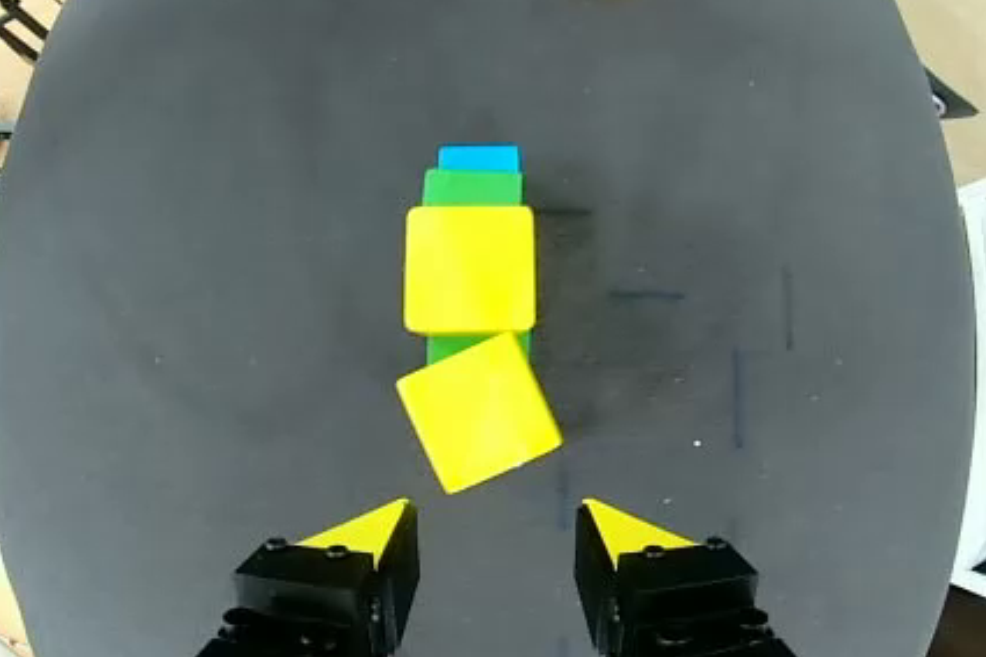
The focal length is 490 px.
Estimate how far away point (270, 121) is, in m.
0.202
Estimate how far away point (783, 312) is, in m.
0.212
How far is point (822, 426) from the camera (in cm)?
21.0
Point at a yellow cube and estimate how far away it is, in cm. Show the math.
Location: (476, 405)
Endpoints: (421, 439), (539, 385)
Apparent span = √((539 - 421)² + (439 - 385)²) = 130 px
True span ≈ 3.0 cm
Depth = focal length · true span / apparent span = 490 · 3.0 / 130 = 11.3 cm
